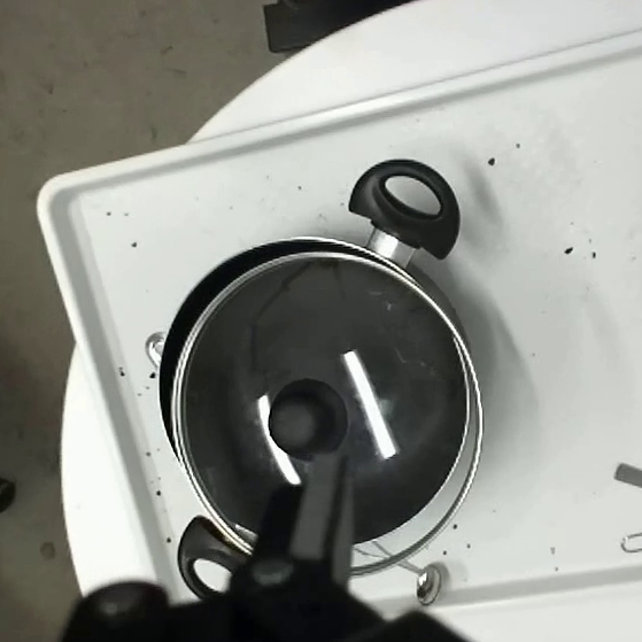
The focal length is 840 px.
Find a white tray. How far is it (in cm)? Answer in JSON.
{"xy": [641, 151], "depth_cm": 66.1}
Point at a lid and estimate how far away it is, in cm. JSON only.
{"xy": [304, 392], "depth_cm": 58.4}
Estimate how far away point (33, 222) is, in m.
1.666
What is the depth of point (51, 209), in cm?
73.5
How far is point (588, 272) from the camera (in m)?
0.690
